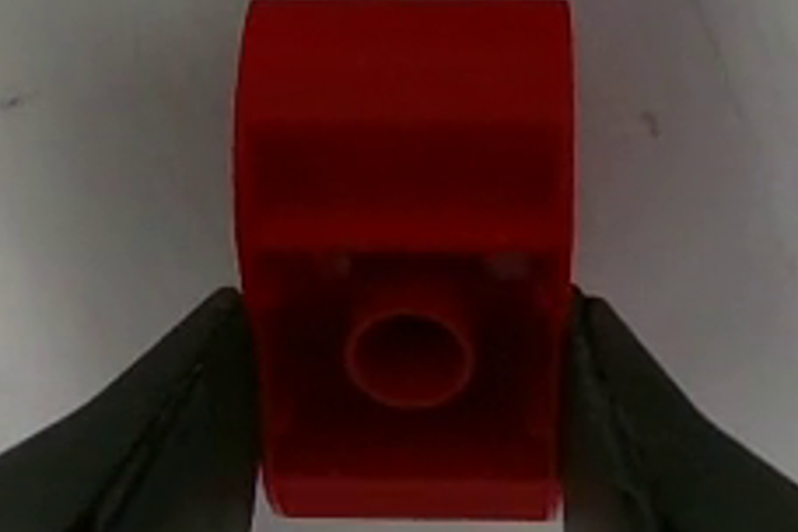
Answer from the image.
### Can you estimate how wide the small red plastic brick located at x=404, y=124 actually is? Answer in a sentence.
I'd say 31 mm.

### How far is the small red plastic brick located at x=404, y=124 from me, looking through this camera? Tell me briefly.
Estimated at 126 mm.

